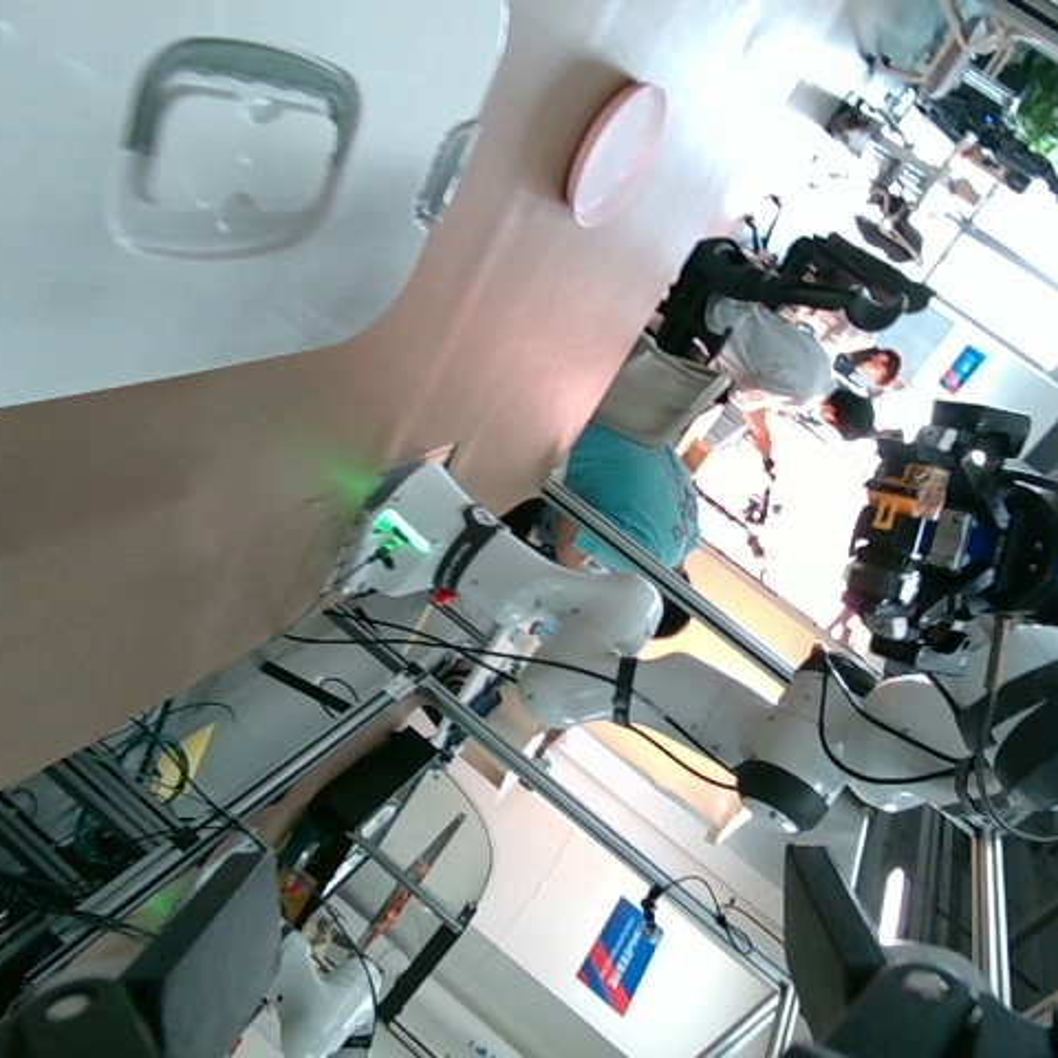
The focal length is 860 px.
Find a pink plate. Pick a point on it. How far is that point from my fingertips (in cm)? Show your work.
Where the fingertips would meet: pixel (537, 861), depth ≈ 16.4 cm
Pink plate: pixel (616, 153), depth ≈ 102.2 cm
Ahead = object depth - fingertip depth = 102.2 - 16.4 = 85.8 cm
Right of the fingertips ≈ 4.0 cm
Down from the fingertips ≈ -52.5 cm
Distance = √(ahead² + right² + down²) = √(85.8² + 4.0² + (-52.5)²) = 100.7 cm
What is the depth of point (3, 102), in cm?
27.7
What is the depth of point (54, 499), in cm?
63.2
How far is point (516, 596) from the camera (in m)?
1.133
